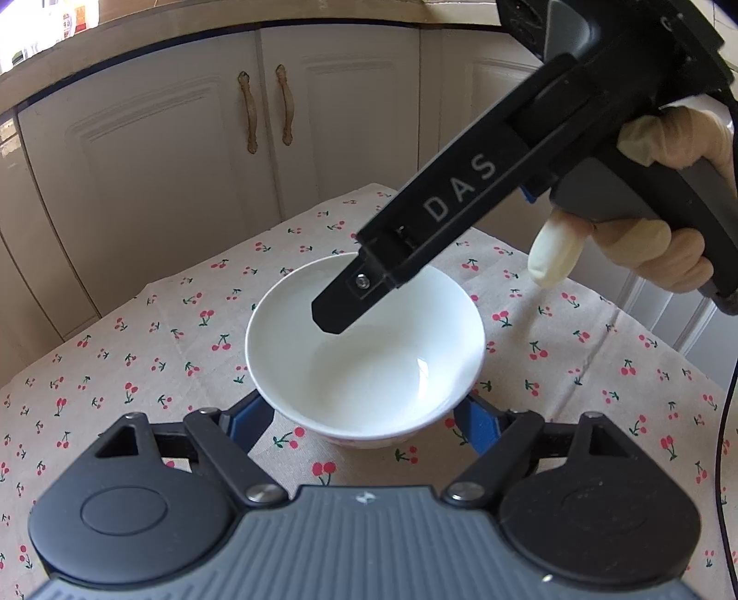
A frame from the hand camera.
From the viewpoint, point (283, 324) is farther than point (547, 250) by approximately 6 centimetres.
The distance between the camera and point (180, 209) comes out to 48 centimetres.
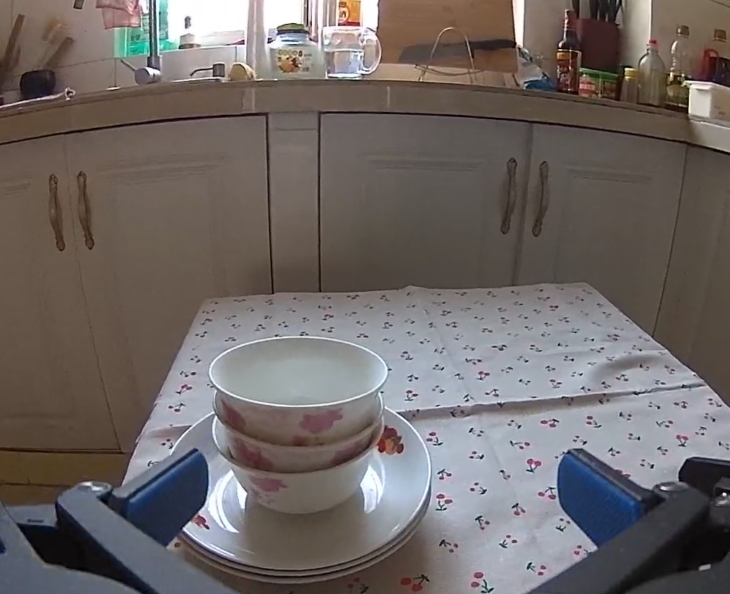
The distance between the camera and point (373, 294) comes out to 73 centimetres.
